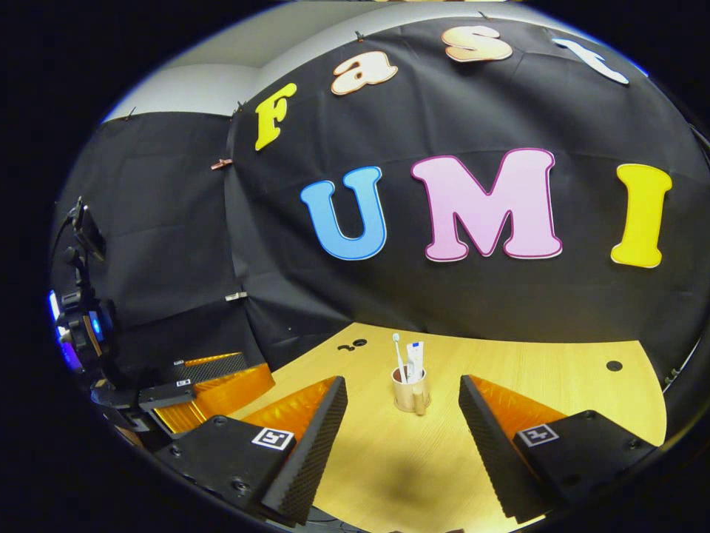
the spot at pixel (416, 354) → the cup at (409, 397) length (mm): 113
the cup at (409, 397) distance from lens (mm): 423
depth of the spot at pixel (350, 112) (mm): 589
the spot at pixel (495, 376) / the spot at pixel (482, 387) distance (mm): 517
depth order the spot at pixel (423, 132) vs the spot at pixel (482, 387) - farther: spot at pixel (423, 132)
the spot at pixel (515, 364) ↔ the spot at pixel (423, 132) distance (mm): 748
